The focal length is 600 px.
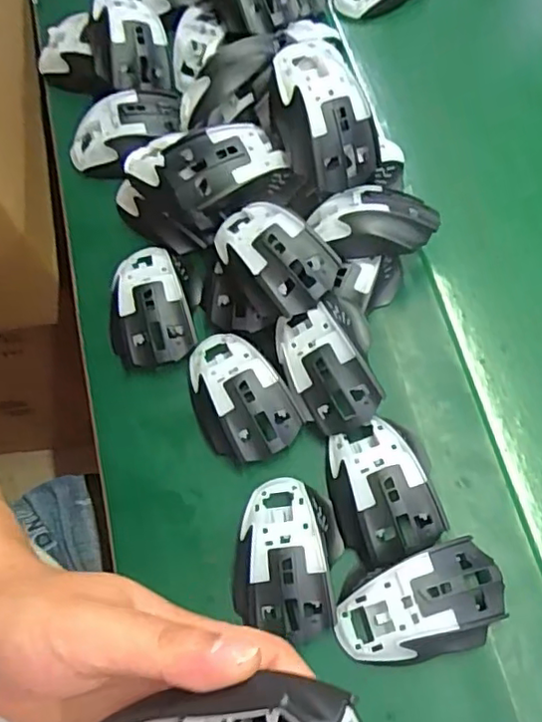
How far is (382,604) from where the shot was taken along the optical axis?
38.6 centimetres

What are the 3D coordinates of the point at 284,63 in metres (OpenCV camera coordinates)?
(0.013, -0.228, 0.506)

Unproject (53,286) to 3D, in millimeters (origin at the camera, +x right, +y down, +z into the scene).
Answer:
(-232, -76, 691)

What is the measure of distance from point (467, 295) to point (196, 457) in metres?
0.266

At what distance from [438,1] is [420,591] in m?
0.610

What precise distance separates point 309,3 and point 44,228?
348mm

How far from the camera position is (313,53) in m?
0.514

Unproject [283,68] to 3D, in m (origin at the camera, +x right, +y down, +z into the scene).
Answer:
(0.012, -0.224, 0.505)

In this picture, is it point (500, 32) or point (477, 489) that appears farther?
point (500, 32)

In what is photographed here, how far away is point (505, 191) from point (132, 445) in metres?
0.403

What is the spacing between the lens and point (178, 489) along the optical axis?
46.3cm

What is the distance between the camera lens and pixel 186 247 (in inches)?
21.82

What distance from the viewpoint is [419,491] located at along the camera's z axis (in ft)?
1.337

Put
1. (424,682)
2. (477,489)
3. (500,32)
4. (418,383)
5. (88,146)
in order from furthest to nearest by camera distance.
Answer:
(500,32), (88,146), (418,383), (477,489), (424,682)

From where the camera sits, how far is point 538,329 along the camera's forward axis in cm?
49.1

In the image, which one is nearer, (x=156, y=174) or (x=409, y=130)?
(x=156, y=174)

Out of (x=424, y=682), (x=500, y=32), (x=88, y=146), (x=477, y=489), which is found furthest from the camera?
(x=500, y=32)

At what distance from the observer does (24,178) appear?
59.5 cm

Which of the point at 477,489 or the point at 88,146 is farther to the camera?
the point at 88,146

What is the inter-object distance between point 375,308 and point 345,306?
0.048 m

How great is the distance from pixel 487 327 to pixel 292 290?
171mm

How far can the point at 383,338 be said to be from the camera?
1.635 feet

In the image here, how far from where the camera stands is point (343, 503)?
1.397ft
